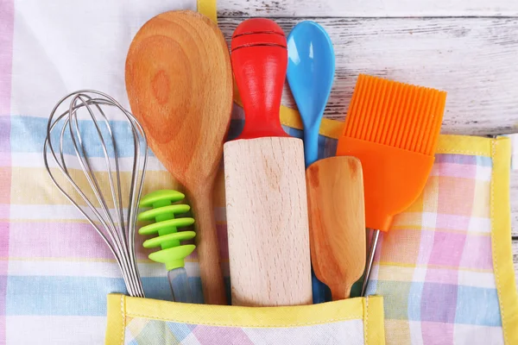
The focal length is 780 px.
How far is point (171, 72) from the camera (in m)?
0.463
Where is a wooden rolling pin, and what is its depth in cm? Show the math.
Position in the image: (265, 179)
Edge pixels: (257, 19), (273, 304)
Size in pixels = √((273 − 257)² + (304 − 19)²) = 285 px
Actual size ≈ 15.8 cm
Depth = focal length × actual size / size in pixels = 780 × 15.8 / 285 = 43.2 cm
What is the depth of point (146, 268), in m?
0.465
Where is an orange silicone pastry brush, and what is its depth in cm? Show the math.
Position in the image: (390, 147)
Edge pixels: (363, 295), (399, 83)
Size in pixels = √((399 − 363)² + (295 − 83)²) = 215 px
Actual size ≈ 12.9 cm
Depth = focal length × actual size / size in pixels = 780 × 12.9 / 215 = 46.8 cm
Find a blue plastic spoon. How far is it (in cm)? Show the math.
Position in the image: (311, 93)
Edge pixels: (308, 21), (319, 300)
Size in pixels = √((319 − 308)² + (300 − 21)²) = 279 px
Actual size ≈ 17.2 cm
Depth = focal length × actual size / size in pixels = 780 × 17.2 / 279 = 48.1 cm
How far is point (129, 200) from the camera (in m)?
0.455
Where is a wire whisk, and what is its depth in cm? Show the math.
Position in the image: (88, 159)
Edge pixels: (74, 93), (138, 295)
Size in pixels = √((138 − 74)² + (295 − 93)²) = 212 px
Actual size ≈ 12.5 cm
Depth = focal length × actual size / size in pixels = 780 × 12.5 / 212 = 46.0 cm
